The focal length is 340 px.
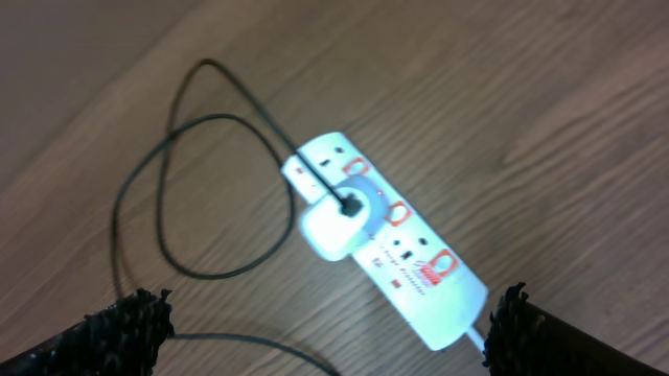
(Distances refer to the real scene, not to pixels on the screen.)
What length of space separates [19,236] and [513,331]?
21.74 inches

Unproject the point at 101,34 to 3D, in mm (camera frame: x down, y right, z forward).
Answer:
(-203, -308, 449)

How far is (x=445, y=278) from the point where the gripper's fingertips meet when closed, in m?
0.201

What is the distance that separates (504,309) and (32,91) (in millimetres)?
608

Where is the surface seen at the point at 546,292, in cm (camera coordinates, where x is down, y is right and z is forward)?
(8.7, 17.4, 27.2)

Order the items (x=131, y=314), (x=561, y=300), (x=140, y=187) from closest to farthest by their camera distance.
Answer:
(x=131, y=314), (x=561, y=300), (x=140, y=187)

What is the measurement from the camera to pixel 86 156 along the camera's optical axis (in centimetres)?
41.8

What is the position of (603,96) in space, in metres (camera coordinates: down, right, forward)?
(-0.077, 0.234, 0.289)

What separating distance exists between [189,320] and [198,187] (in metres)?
0.138

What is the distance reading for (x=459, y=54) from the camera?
327mm

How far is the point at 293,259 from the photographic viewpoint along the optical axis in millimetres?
328

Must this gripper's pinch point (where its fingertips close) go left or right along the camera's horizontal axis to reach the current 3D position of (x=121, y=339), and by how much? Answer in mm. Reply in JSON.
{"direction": "left", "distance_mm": 47}

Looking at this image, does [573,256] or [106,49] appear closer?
[573,256]

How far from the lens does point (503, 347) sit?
90 millimetres

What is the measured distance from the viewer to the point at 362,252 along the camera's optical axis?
28.8 centimetres

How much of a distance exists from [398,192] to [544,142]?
0.133 m

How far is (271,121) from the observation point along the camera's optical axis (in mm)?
361

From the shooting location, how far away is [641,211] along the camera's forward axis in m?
0.266

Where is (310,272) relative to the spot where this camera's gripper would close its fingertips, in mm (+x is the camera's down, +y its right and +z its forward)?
(47, -20, 227)

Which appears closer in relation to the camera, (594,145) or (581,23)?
(594,145)

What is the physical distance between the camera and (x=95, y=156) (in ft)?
1.359

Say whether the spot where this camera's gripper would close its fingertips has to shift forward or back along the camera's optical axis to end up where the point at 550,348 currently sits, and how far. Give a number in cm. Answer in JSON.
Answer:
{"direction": "back", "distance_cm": 2.3}

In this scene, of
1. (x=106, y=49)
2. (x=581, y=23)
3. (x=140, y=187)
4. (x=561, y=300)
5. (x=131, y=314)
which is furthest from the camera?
(x=106, y=49)

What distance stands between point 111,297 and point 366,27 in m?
0.403

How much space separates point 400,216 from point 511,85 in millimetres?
161

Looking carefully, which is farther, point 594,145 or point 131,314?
point 594,145

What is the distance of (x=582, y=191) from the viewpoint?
279 mm
